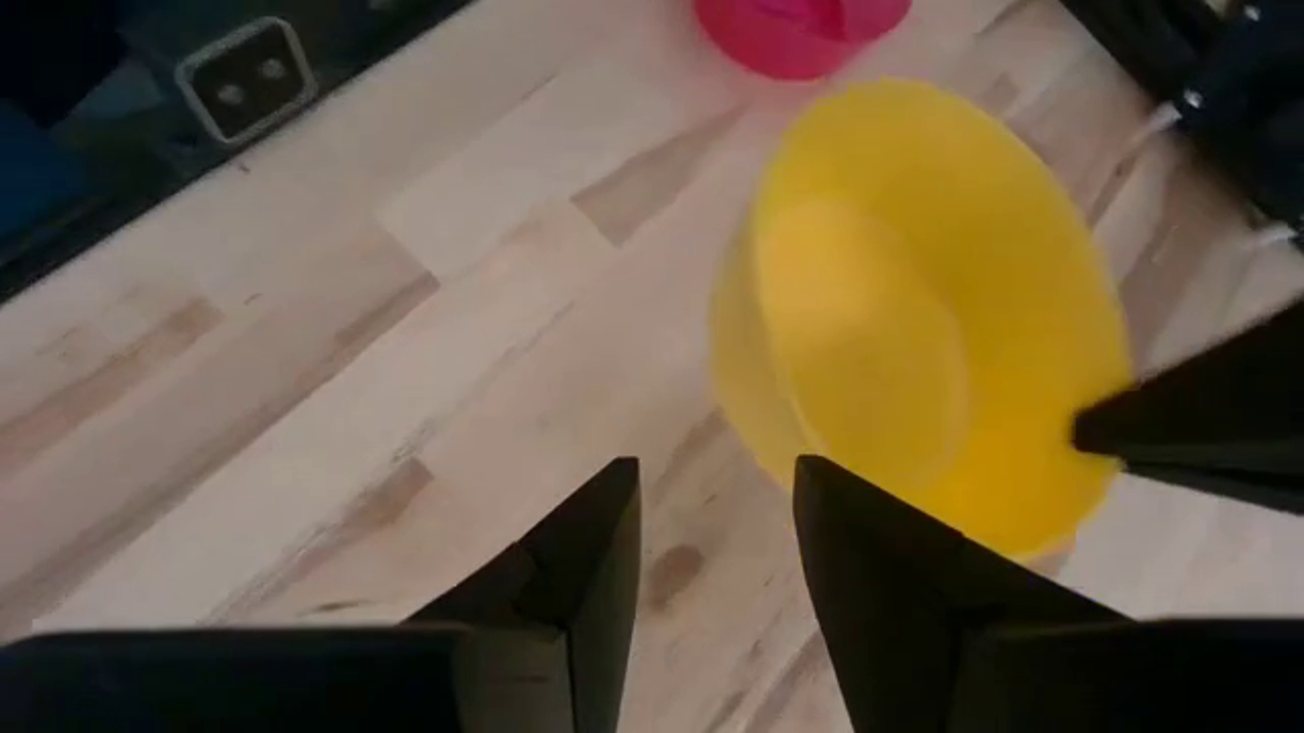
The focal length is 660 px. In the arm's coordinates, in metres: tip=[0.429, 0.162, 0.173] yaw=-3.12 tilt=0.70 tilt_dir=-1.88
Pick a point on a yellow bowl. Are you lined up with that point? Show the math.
Yellow bowl: at (917, 322)
Spot straight below the gripper: (576, 538)
Gap right in the picture ~ 0.084 m
Gap up in the picture ~ 0.058 m
Picture right, in the arm's axes = (cos(yaw), sin(yaw)) = (cos(-3.12), sin(-3.12)) = (-1.000, -0.022)
Picture up, in the arm's axes = (-sin(yaw), cos(yaw)) = (0.022, -1.000)
Move = gap right * picture right + gap up * picture up = 0.084 * (-1.000, -0.022) + 0.058 * (0.022, -1.000) = (-0.083, -0.060) m
Goal = tip + move = (0.429, 0.162) + (-0.083, -0.060) = (0.346, 0.102) m
Length of the move = sqrt((-0.083)**2 + (-0.060)**2) = 0.102 m
Lined up (within 0.02 m)? 0.102 >= 0.02, so no
